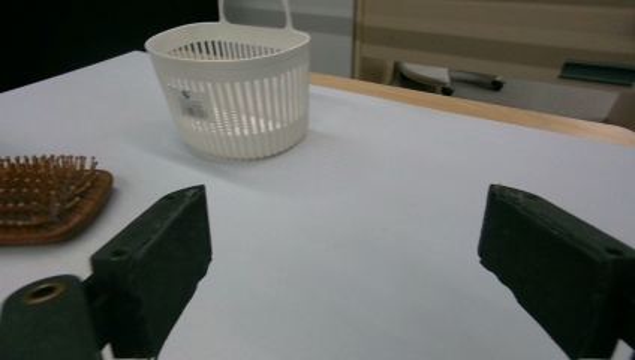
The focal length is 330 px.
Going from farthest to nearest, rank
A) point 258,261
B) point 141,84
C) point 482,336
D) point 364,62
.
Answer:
point 364,62, point 141,84, point 258,261, point 482,336

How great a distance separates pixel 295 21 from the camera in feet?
4.921

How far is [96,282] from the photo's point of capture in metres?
0.060

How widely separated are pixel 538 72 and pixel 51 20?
181.6 centimetres

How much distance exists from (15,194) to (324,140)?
260 millimetres

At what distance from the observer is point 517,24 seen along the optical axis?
116.2 centimetres

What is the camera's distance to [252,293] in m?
0.206

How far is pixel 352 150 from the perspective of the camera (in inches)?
13.13

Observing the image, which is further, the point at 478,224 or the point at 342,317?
the point at 478,224

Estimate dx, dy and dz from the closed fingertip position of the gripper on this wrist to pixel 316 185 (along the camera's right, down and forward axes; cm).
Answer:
(-0.9, -0.2, 17.9)

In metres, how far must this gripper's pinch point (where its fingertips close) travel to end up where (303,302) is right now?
0.112

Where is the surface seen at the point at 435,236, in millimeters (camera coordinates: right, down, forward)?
(87, 42, 239)

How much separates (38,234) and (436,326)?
0.900 feet

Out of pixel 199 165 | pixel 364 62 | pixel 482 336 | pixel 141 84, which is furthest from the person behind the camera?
pixel 364 62

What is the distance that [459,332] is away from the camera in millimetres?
182

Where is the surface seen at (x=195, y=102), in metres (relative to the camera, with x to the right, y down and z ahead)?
(-0.107, -0.067, 0.285)

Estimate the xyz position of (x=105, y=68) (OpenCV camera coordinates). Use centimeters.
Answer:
(-36.8, -19.4, 56.3)

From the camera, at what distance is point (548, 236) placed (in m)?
0.073

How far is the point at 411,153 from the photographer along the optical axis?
326 millimetres

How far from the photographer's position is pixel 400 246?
23.2cm

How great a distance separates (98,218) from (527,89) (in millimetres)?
2086

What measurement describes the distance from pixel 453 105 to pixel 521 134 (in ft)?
0.399

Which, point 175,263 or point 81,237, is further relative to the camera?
point 81,237

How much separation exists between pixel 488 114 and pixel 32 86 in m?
0.678

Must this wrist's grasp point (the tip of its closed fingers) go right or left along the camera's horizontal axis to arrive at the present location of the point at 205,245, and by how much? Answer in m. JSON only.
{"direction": "left", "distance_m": 0.040}

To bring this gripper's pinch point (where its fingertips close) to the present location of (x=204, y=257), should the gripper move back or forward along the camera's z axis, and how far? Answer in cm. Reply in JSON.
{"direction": "back", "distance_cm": 2.3}

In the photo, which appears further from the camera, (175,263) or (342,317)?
(342,317)
